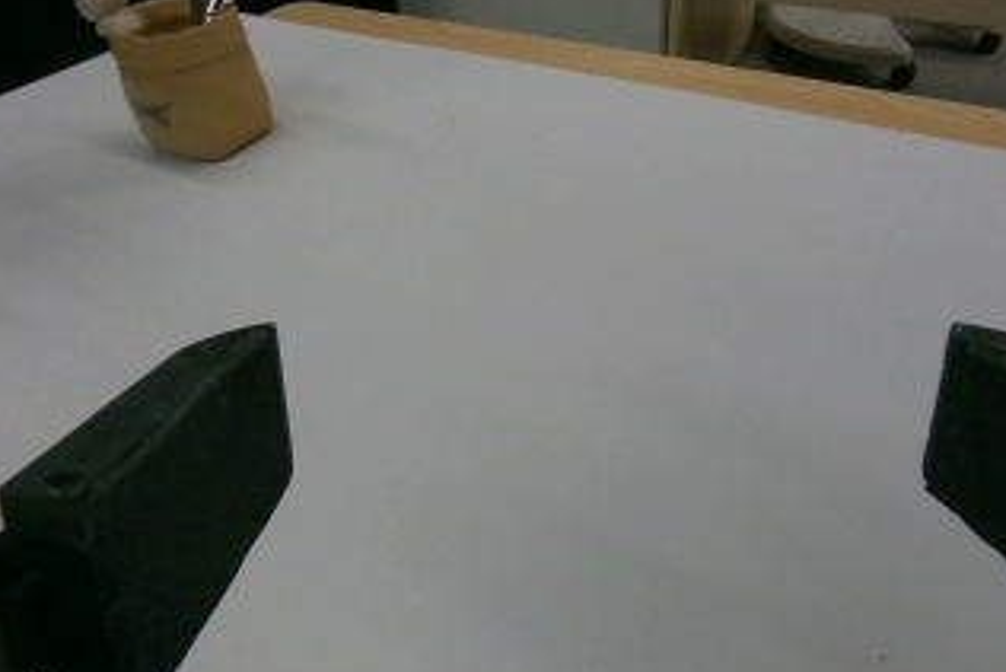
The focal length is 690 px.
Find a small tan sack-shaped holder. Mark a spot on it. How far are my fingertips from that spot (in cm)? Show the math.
Where the fingertips would meet: pixel (597, 345), depth ~ 11.2 cm
Small tan sack-shaped holder: pixel (195, 90), depth ~ 39.4 cm
Forward = object depth - fingertip depth = 39.4 - 11.2 = 28.2 cm
Right of the fingertips ~ -20.7 cm
Down from the fingertips ~ -12.9 cm
Total distance = sqrt(forward**2 + right**2 + down**2) = sqrt(28.2**2 + (-20.7)**2 + (-12.9)**2) = 37.3 cm
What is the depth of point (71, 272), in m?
0.34
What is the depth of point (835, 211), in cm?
33.9
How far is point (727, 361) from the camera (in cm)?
26.9
